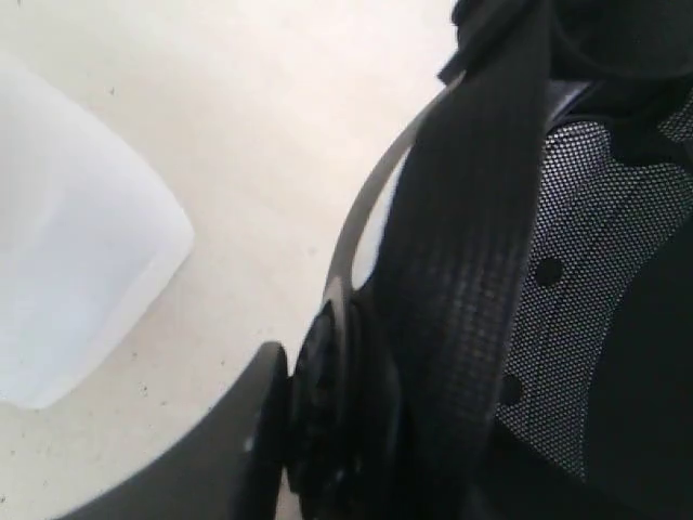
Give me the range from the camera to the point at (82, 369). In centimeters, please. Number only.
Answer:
26.0
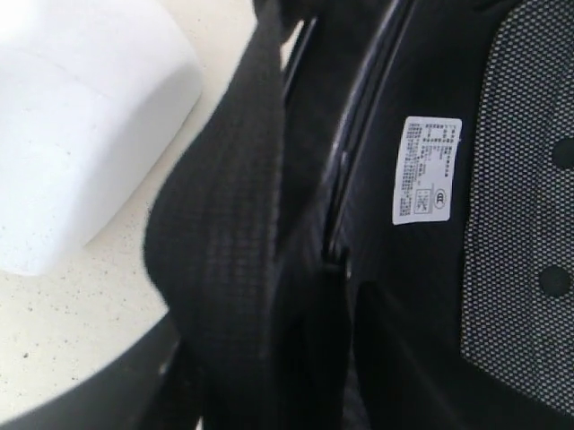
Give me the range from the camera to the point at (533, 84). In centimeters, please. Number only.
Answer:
17.8
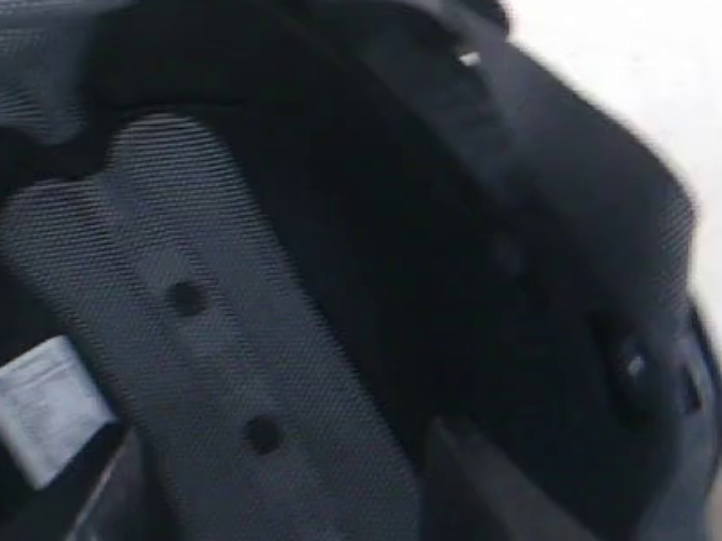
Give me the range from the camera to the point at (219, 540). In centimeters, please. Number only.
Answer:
27.5
